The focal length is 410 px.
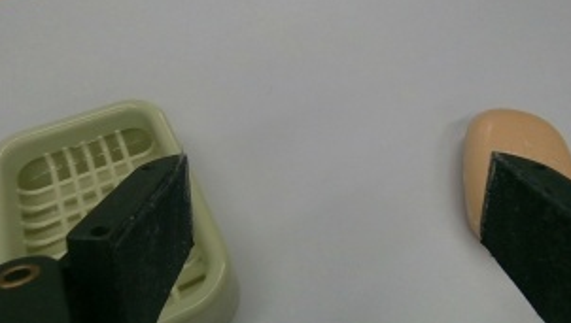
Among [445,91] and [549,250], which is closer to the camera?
[549,250]

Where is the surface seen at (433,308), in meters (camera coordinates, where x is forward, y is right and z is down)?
(0.182, 0.066, 0.066)

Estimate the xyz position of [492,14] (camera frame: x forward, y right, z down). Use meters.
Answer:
(0.325, 0.168, -0.120)

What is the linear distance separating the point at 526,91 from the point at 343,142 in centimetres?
13.7

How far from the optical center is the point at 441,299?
185 millimetres

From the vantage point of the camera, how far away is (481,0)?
337mm

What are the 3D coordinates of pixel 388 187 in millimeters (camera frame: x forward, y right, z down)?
(221, 56, 14)

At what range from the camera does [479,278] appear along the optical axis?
19.1 centimetres

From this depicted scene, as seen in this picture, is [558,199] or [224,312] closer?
[558,199]

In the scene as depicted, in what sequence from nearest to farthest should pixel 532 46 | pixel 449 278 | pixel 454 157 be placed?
pixel 449 278 → pixel 454 157 → pixel 532 46

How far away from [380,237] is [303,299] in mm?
50

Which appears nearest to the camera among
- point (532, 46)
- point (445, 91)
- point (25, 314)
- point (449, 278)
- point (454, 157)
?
point (25, 314)

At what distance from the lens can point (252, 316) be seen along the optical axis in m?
0.179

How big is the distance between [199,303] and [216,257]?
18 millimetres

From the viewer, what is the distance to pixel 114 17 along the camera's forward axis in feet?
1.017

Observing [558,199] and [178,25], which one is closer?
[558,199]

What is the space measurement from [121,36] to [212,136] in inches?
4.71

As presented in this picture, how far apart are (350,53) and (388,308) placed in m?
0.179

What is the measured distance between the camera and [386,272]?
0.192m

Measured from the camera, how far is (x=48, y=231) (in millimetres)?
185

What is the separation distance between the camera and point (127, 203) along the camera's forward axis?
0.077 metres

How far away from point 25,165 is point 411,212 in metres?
0.191

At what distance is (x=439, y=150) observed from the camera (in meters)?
0.238
